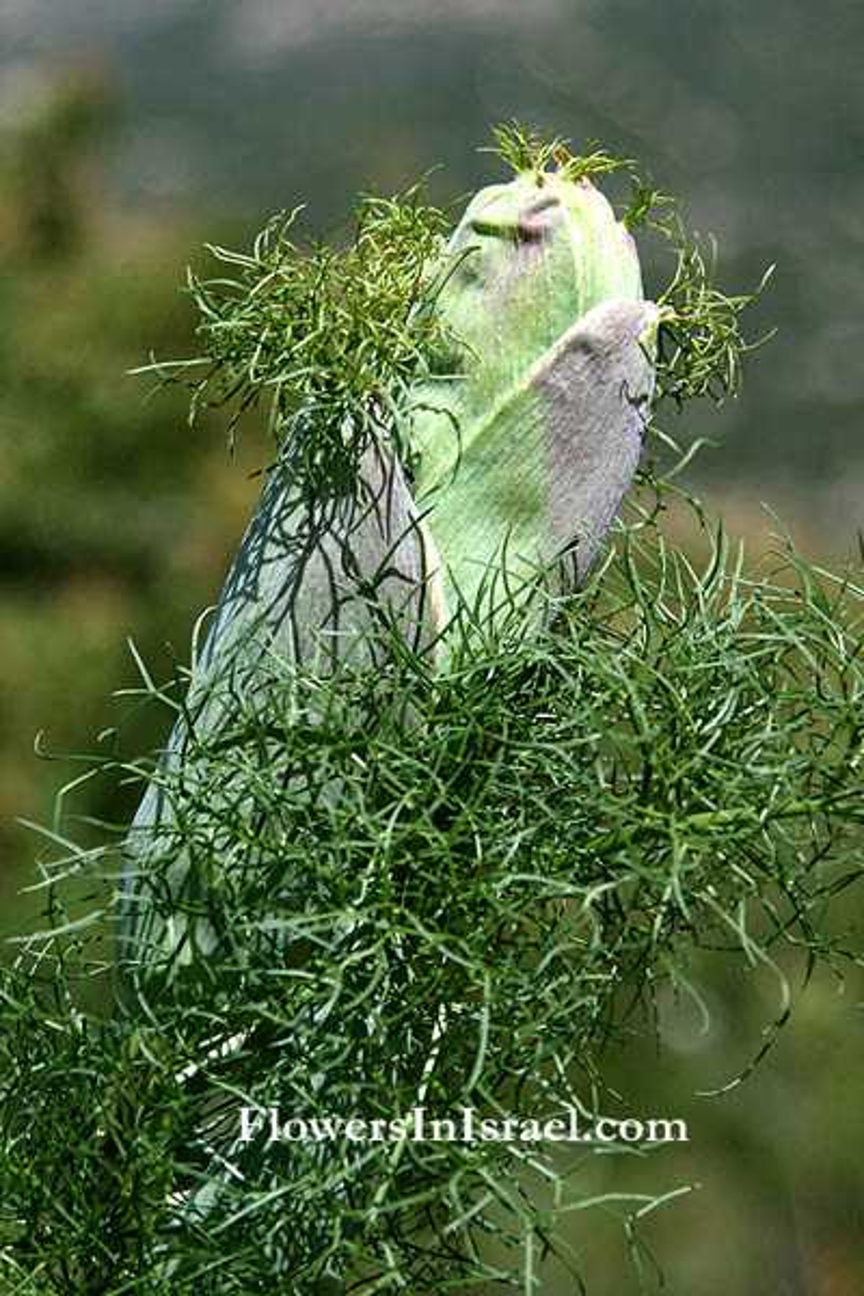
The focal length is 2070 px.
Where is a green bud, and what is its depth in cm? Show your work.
Pixel: (532, 385)
Edges: (493, 601), (562, 178)
Apparent size = sqrt((562 - 493)^2 + (601 - 178)^2) = 429 px
Real size: about 8.0 cm
Depth = focal length * real size / apparent size = 2070 * 8.0 / 429 = 38.6 cm
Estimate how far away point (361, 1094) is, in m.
0.37
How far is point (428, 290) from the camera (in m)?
0.39
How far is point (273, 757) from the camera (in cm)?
37.1
